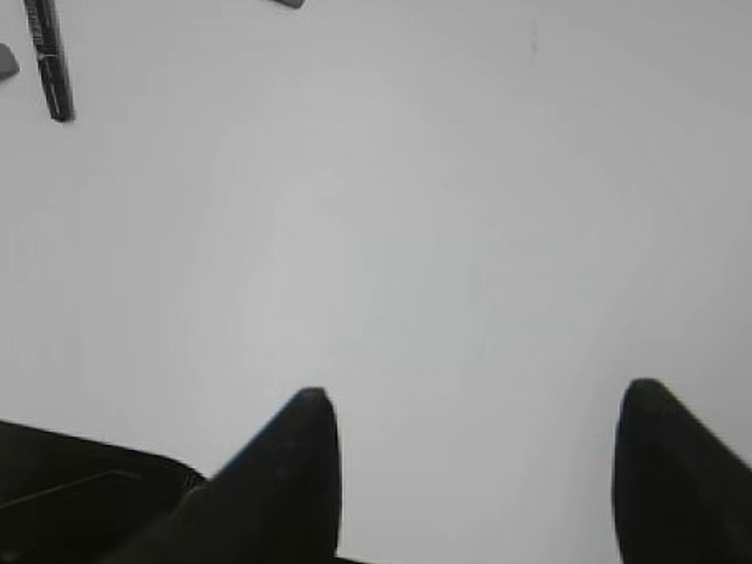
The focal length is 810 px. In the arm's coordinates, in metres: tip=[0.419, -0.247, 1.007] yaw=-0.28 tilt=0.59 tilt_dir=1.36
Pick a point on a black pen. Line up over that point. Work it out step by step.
Black pen: at (47, 40)
Where the gripper would land: (495, 425)
Error right in the image ~ -0.195 m
Error up in the image ~ 0.168 m
Image right, in the arm's axes = (cos(yaw), sin(yaw)) = (cos(-0.28), sin(-0.28)) = (0.961, -0.276)
Image up, in the arm's axes = (-sin(yaw), cos(yaw)) = (0.276, 0.961)
Move = error right * image right + error up * image up = -0.195 * (0.961, -0.276) + 0.168 * (0.276, 0.961) = (-0.141, 0.215) m
New position = tip + move = (0.419, -0.247) + (-0.141, 0.215) = (0.278, -0.032) m
Length of the move = sqrt((-0.141)**2 + 0.215**2) = 0.257 m
Lined up before the move (within 0.02 m)? 0.257 >= 0.02, so no
